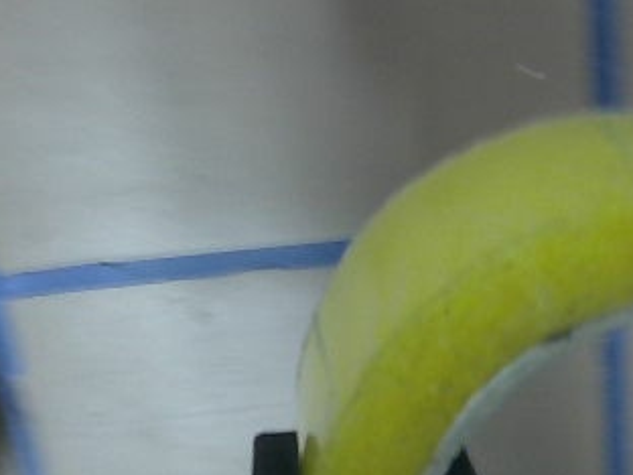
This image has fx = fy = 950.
How far is pixel (98, 128) from where the picture was taken?
A) 22.2 centimetres B) 54.0 centimetres C) 84.2 centimetres D) 34.6 centimetres

D

Pick the farther one: pixel (597, 68) or pixel (398, 321).
A) pixel (398, 321) B) pixel (597, 68)

B

Need depth of pixel (157, 232) from the camera.
A) 140.7 centimetres B) 71.0 centimetres C) 35.9 centimetres

C

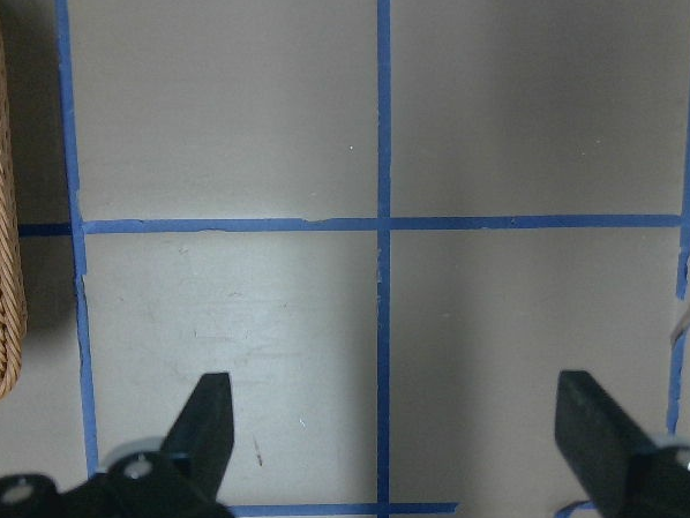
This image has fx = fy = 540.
How far is pixel (287, 308) from where the picture was taken?
A) 43.0 centimetres B) 23.9 centimetres C) 138.8 centimetres D) 77.2 centimetres

A

Need depth of pixel (103, 288) from the camera.
A) 79.1 centimetres B) 42.8 centimetres C) 146.2 centimetres D) 23.1 centimetres

B

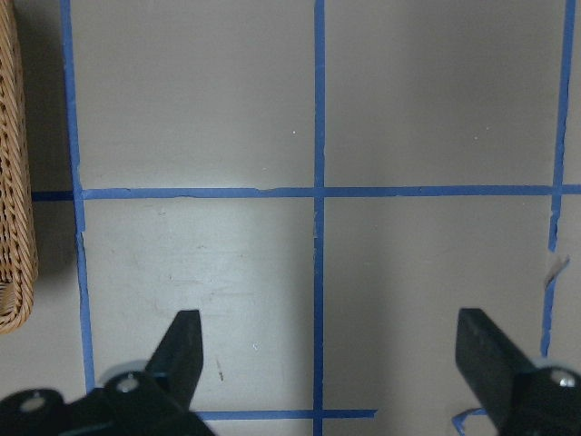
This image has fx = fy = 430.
How far is pixel (129, 262) from where the picture was taken?
A) 22.2 centimetres B) 158.9 centimetres C) 42.8 centimetres D) 82.5 centimetres

C

Need depth of pixel (471, 119) from the camera.
A) 25.8 centimetres B) 41.4 centimetres

B

